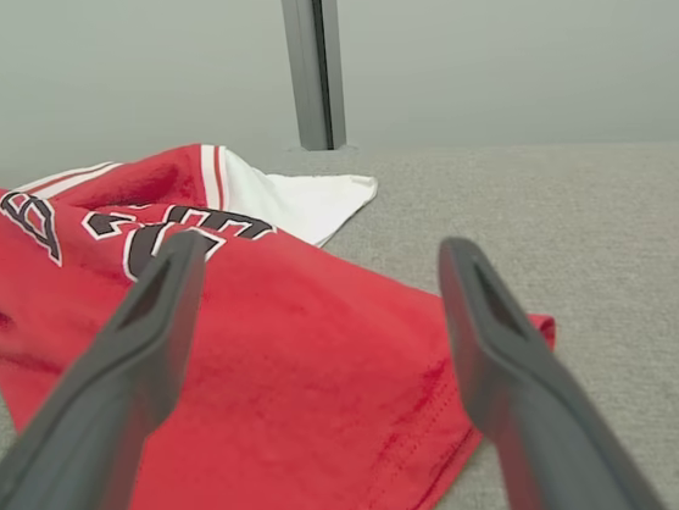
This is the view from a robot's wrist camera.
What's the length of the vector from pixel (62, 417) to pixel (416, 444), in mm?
About 166 mm, straight-line.
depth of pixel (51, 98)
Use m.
It's 0.800 m away.
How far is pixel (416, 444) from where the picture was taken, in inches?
Roughly 8.5 in from the viewpoint.
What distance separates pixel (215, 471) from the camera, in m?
Roughly 0.224 m.
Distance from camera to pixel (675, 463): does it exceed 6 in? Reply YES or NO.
YES
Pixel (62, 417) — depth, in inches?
Estimated at 2.7 in.
